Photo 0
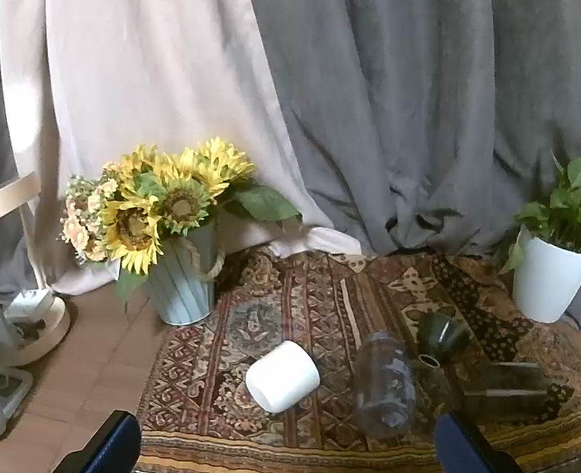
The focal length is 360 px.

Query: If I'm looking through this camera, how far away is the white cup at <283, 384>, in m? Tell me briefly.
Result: Somewhere near 0.364 m.
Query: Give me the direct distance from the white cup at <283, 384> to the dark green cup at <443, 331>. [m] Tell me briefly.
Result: roughly 0.217 m
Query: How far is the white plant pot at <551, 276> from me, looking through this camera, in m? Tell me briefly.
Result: 0.450 m from the camera.
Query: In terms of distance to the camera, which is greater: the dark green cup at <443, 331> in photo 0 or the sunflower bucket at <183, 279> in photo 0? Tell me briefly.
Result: the sunflower bucket
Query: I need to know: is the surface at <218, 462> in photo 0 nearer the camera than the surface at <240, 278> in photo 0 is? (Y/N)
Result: Y
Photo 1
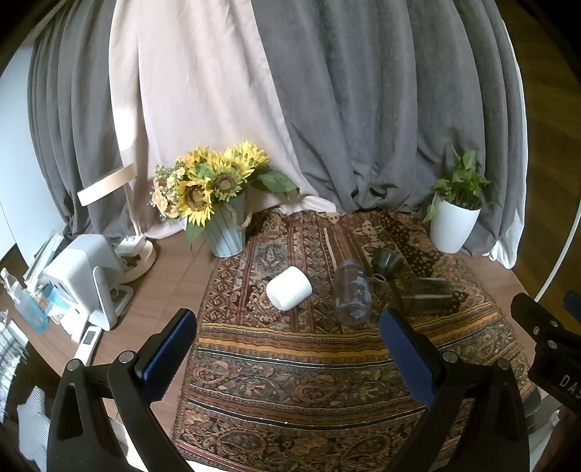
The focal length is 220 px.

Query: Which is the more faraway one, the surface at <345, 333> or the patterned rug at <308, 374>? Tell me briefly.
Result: The surface at <345, 333> is deeper.
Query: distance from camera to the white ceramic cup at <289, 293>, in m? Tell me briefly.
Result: The camera is 0.389 m from the white ceramic cup at <289, 293>.
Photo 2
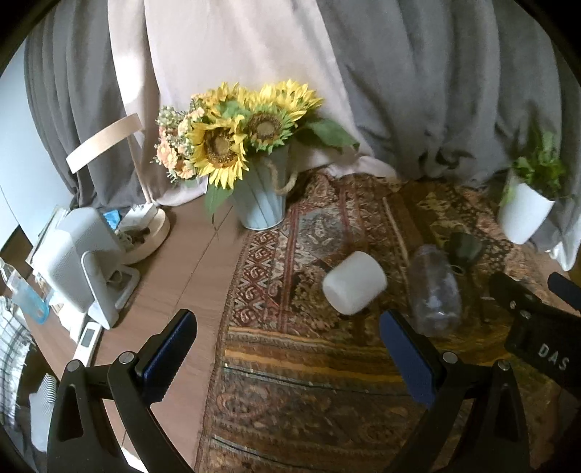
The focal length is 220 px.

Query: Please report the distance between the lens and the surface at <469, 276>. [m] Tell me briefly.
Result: Estimated at 0.290 m.
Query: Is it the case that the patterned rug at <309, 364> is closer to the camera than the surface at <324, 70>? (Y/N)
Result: Y
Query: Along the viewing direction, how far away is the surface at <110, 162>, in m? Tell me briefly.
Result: About 0.510 m from the camera.
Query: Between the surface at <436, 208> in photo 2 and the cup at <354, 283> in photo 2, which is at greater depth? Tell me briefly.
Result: It's the surface at <436, 208> in photo 2.
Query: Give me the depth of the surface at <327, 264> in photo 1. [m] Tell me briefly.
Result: It's 0.515 m away.
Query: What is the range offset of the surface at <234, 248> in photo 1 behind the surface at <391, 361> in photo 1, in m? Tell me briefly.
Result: Close to 0.256 m.
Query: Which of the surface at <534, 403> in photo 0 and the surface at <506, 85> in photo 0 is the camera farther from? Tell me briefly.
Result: The farther one is the surface at <506, 85> in photo 0.
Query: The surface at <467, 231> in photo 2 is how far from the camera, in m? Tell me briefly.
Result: Approximately 0.367 m.
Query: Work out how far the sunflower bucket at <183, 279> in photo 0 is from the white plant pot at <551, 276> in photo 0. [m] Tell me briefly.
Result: Best guess: 0.563 m.
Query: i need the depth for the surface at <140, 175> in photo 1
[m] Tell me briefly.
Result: 0.584 m.
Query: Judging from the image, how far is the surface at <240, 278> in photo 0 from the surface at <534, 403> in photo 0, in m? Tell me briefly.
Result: It's about 0.528 m.
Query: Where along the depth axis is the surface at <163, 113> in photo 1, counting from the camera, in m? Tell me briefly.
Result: About 0.458 m from the camera.
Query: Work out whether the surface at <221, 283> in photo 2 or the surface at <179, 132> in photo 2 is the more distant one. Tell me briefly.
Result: I'd go with the surface at <221, 283> in photo 2.
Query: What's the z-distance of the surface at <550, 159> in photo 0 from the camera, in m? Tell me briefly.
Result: 0.494 m, roughly.
